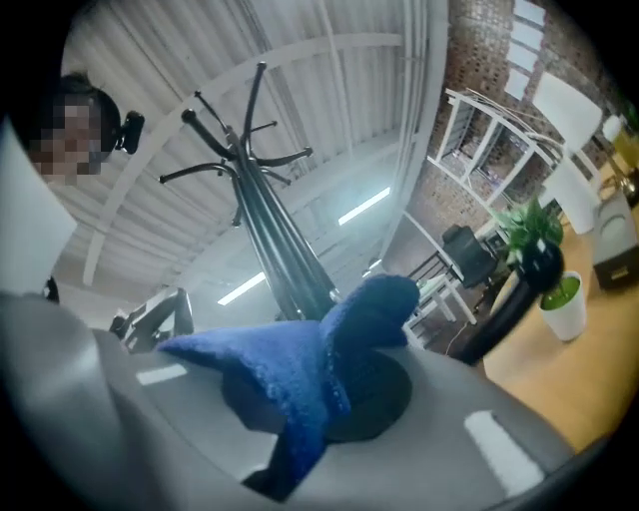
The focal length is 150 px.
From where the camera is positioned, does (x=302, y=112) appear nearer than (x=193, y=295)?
Yes

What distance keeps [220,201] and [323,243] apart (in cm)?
262.5

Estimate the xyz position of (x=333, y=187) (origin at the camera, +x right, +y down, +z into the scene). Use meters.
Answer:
(0.213, -1.232, 2.737)

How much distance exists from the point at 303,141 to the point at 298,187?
2.150 ft

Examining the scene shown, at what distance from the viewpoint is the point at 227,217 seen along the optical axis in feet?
6.601

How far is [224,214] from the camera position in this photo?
1.942m

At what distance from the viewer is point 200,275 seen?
207.4cm

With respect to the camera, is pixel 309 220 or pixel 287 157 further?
pixel 309 220

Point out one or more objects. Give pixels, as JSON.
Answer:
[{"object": "pole", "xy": [284, 260]}, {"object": "cloth", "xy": [300, 368]}]

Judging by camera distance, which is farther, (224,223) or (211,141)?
(224,223)

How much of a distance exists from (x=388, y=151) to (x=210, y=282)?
14.269 ft

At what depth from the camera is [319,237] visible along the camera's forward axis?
3.965 m

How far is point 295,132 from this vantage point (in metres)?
1.574

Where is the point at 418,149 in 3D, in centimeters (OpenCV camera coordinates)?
(185.0, -197.9, 228.1)

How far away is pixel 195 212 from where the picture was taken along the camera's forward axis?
5.353ft

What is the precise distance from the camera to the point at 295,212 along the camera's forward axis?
2.743 meters

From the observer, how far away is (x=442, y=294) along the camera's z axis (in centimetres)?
318.0

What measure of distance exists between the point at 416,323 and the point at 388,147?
11.217ft
